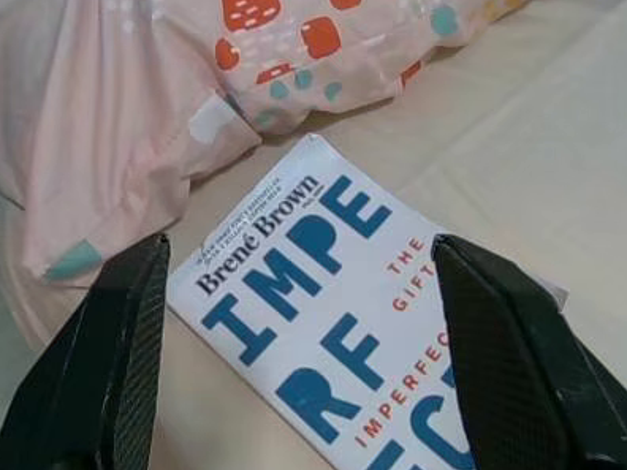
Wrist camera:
Comparing the surface at (624, 67) with the surface at (15, 146), the object at greater depth is the surface at (624, 67).
The range from the camera to the surface at (19, 410) is 7.2 centimetres.
The camera depth at the surface at (428, 437) is 34.4 centimetres.
As the crow flies, the surface at (127, 157) to the surface at (19, 410) is 29.1 centimetres.
The estimated depth of the surface at (102, 223) from the camera is 34.7 centimetres.
Relative to the camera, the surface at (127, 157) sits at a depth of 34.8 centimetres.
The surface at (328, 399) appears at a camera distance of 35.2 centimetres.
A straight line from the surface at (624, 67) to the surface at (328, 399) would be 39.0 centimetres long.
